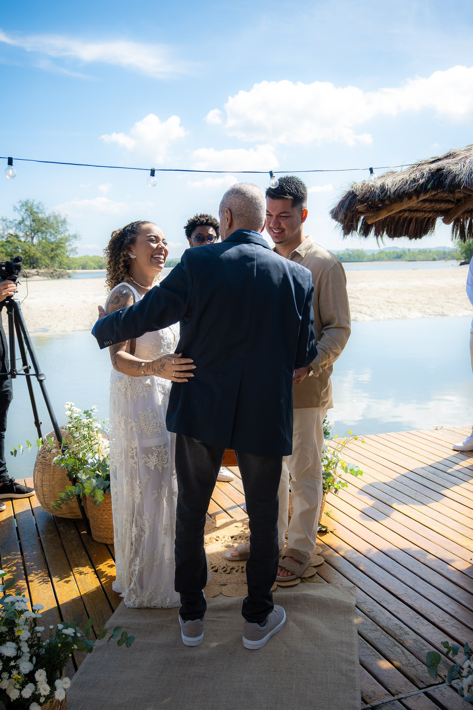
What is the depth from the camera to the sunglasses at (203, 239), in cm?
397.0
